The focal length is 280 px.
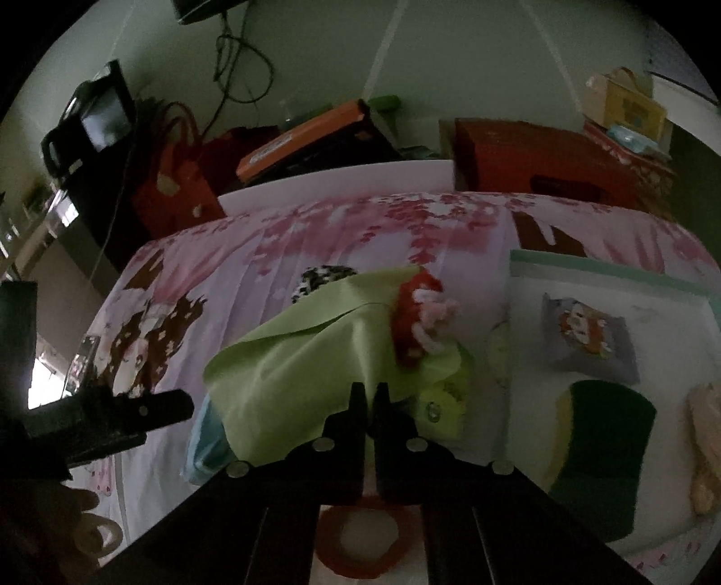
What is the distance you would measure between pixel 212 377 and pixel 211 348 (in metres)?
0.093

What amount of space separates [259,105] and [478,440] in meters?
0.793

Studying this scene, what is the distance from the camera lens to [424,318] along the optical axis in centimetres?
14.1

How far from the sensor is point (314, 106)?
0.521m

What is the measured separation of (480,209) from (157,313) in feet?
1.452

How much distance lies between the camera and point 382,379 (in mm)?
129

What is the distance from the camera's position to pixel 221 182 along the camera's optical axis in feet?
1.432

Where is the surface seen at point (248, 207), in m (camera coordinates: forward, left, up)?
(0.436, 0.209, 0.197)

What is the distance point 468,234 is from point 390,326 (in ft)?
0.617

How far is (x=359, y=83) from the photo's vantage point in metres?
0.471

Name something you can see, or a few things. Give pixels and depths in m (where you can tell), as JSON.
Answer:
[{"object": "white tray", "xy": [532, 288], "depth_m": 0.212}, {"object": "red ring", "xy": [360, 540]}, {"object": "grey printed pouch", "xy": [590, 333], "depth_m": 0.144}, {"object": "green cloth", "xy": [306, 355], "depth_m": 0.144}]

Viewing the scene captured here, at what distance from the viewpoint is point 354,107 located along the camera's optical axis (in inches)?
11.58

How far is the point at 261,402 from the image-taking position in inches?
5.33

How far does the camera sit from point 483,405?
0.167 metres

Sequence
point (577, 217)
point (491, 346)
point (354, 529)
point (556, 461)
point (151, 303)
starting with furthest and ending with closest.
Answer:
point (151, 303) → point (577, 217) → point (491, 346) → point (354, 529) → point (556, 461)

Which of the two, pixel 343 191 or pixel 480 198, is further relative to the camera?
pixel 343 191

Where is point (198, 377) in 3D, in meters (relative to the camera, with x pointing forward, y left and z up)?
(0.222, 0.156, -0.057)

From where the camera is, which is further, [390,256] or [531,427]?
[390,256]
